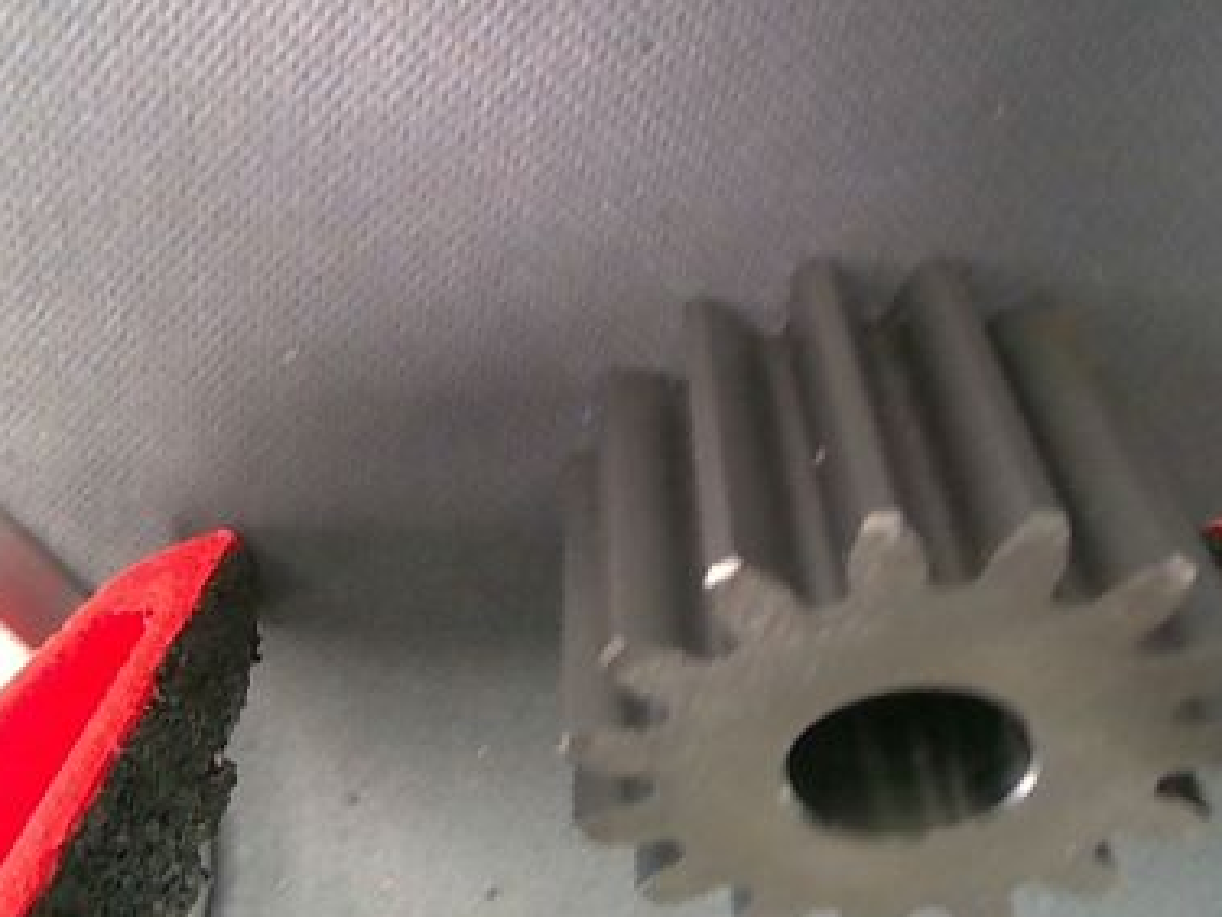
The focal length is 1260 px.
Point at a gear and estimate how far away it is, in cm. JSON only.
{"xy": [885, 674], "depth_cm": 7.3}
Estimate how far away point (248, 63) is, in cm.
7.7
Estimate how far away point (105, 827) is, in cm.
6.9
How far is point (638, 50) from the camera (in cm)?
7.7
